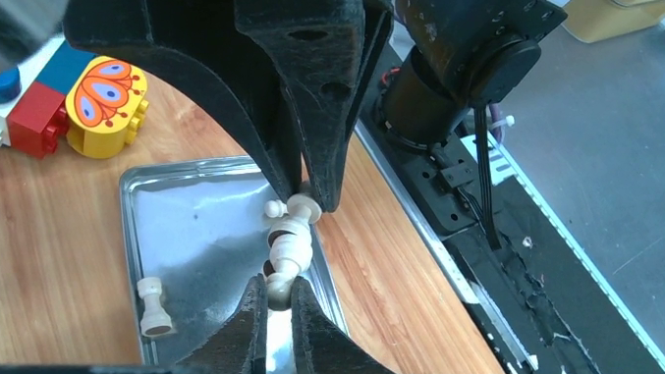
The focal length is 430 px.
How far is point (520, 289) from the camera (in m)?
0.321
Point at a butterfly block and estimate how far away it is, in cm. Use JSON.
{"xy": [107, 96], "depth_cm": 27.0}
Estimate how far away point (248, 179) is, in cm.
30.6
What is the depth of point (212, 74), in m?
0.104
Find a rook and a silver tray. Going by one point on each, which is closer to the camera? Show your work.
Rook: pixel (153, 307), depth: about 23.9 cm
Silver tray: pixel (195, 219), depth: about 28.3 cm
Compare the depths: 23.9 < 28.3
Closer: rook
